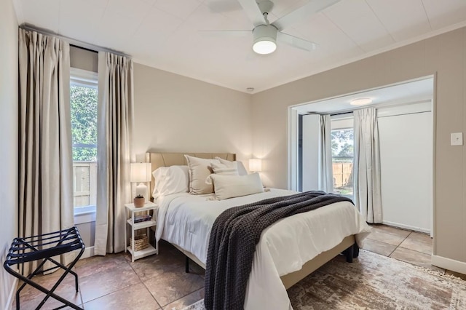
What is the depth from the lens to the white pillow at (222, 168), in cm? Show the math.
Opposite edges: (211, 168), (237, 168)
Physical span across the view ≈ 37.3 cm
Span in pixels = 237 - 211 = 26 px
Focal length ≈ 220 px
Depth = focal length × physical span / span in pixels = 220 × 37.3 / 26 = 315.6 cm
